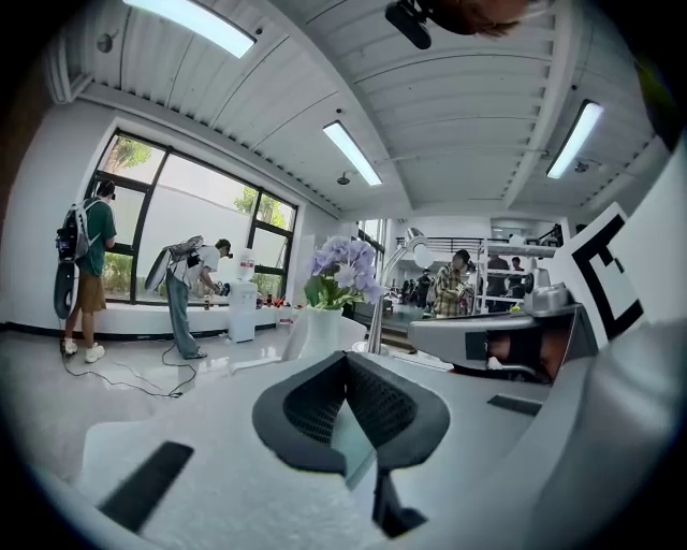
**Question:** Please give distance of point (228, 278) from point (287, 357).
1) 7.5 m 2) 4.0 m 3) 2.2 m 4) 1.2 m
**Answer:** 3) 2.2 m

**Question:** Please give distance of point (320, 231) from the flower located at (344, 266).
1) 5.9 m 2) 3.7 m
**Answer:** 2) 3.7 m

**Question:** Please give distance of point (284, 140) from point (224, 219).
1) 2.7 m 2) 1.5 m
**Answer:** 2) 1.5 m

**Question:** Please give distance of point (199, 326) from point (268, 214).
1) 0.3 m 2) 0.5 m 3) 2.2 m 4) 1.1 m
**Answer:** 3) 2.2 m

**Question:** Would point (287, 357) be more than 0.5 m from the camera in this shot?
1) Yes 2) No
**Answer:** 1) Yes

